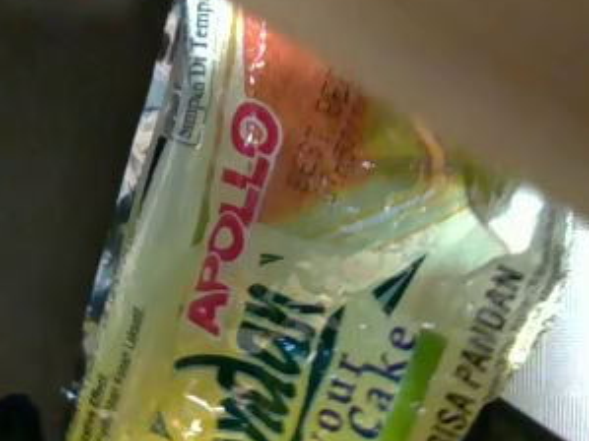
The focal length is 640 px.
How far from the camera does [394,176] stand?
0.253ft

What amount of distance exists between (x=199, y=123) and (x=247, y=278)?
0.070ft

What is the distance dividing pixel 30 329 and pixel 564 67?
85 millimetres

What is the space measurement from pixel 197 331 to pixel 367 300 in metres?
0.023

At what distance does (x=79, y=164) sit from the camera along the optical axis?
0.089 metres

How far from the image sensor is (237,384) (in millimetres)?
89

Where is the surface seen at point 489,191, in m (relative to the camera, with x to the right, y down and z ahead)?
(0.022, -0.003, 0.076)

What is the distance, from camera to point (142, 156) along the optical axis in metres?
0.079

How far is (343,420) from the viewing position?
0.290 ft

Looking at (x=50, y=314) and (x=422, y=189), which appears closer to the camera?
(x=422, y=189)

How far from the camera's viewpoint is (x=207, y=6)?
0.073m

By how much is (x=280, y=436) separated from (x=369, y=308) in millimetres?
23

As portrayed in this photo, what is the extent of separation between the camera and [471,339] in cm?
8.2

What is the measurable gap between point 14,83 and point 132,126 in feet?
0.058

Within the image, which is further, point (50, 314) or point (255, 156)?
point (50, 314)

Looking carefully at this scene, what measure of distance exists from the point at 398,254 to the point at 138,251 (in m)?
0.033

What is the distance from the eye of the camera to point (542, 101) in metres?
0.082

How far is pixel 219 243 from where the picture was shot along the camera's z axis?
82 mm

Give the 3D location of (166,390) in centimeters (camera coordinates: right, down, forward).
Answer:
(-1.8, 2.4, 8.8)

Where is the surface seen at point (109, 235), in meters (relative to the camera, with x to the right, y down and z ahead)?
(-0.026, 0.002, 0.086)
